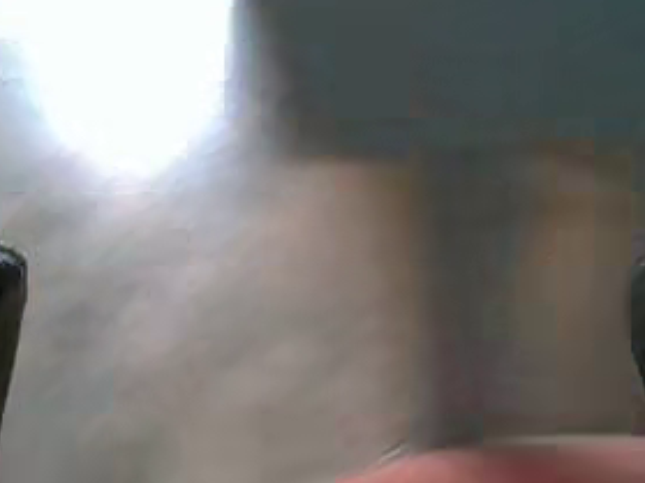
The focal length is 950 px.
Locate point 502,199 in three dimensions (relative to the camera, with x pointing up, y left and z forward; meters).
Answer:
(0.016, -0.070, 0.371)

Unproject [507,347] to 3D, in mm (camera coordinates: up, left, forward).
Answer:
(-44, -76, 395)

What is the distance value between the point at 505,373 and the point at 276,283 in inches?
22.71

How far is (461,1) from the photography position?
0.326 m

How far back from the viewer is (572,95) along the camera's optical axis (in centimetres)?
34.3

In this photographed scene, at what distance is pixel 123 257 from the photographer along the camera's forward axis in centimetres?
100.7

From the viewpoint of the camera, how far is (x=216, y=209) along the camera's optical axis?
41.87 inches

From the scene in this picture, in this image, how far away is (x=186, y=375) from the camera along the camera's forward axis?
0.881m

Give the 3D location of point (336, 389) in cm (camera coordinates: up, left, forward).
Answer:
(-13.5, -1.3, 86.1)

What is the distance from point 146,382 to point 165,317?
80 millimetres

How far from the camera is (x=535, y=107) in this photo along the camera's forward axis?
1.130ft

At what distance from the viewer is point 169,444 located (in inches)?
32.71

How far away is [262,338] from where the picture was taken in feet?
2.981

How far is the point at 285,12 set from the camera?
0.325 meters
